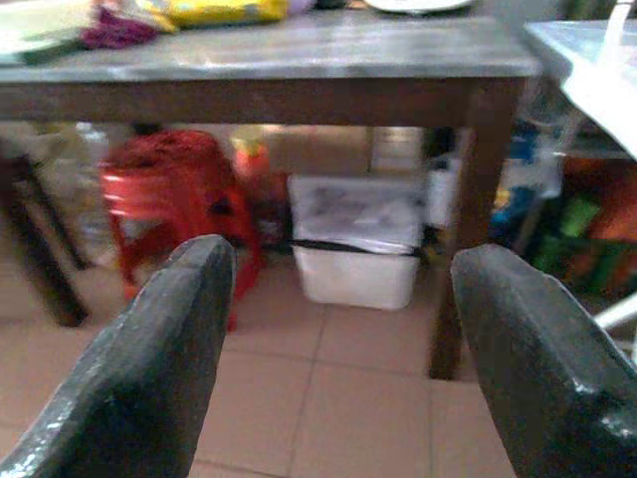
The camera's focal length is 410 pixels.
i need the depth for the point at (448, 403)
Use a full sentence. The point at (448, 403) sits 88.2 centimeters from the camera.
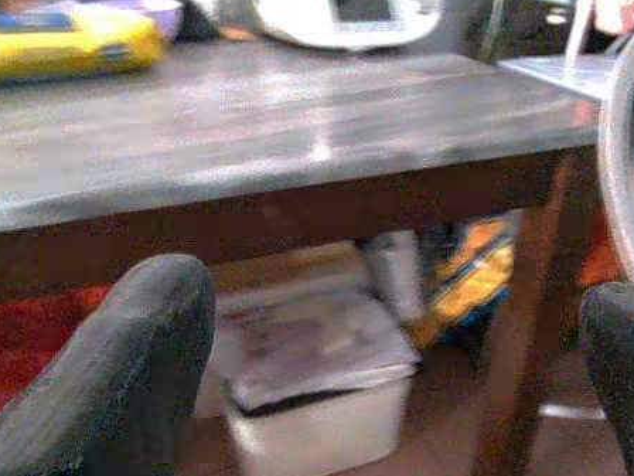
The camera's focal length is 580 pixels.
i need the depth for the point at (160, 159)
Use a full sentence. The point at (160, 159) sits 45.9 centimeters from the camera.
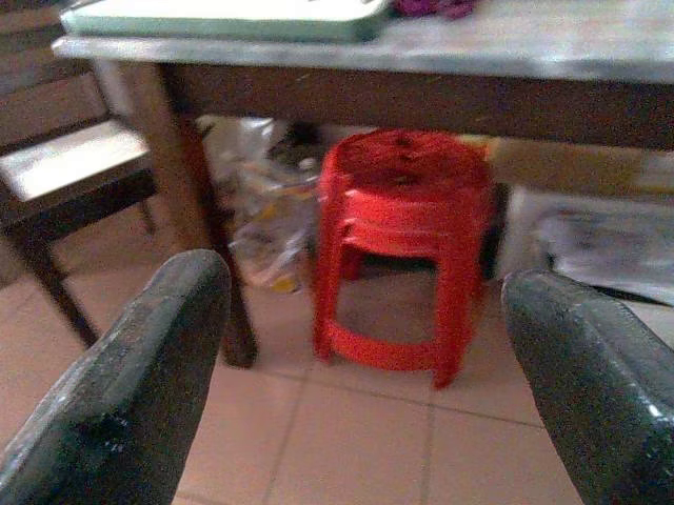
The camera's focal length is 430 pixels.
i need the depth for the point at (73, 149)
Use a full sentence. The point at (73, 149) sits 92.4 centimeters from the camera.
